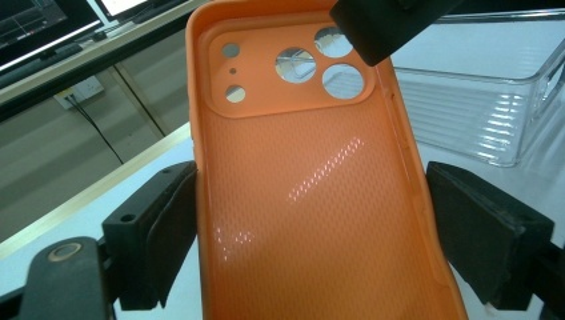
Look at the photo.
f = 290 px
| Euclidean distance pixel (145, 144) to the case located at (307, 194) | 1549 millimetres |
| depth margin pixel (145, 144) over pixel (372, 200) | 1376 millimetres |
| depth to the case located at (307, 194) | 94 millimetres |
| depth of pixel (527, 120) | 191 millimetres |
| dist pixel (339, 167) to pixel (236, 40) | 61 millimetres |
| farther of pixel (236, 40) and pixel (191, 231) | pixel (236, 40) |
